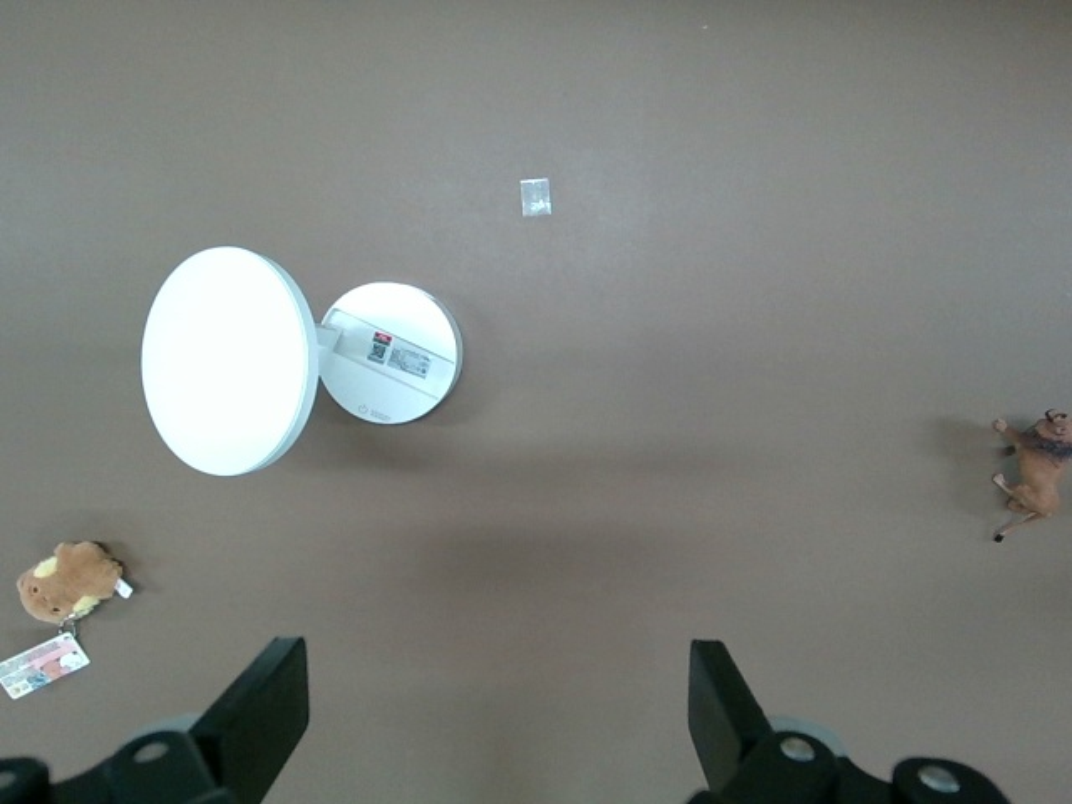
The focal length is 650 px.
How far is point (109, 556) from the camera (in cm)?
59.1
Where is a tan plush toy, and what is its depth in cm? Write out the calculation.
Pixel: (64, 587)
Edges: (50, 558), (91, 609)
Apparent size = sqrt((91 - 50)**2 + (609 - 558)**2) = 65 px
Physical size ~ 5.7 cm
Distance = focal length * physical size / apparent size = 650 * 5.7 / 65 = 57.0 cm
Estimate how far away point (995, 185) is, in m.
0.54
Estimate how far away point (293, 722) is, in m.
0.14
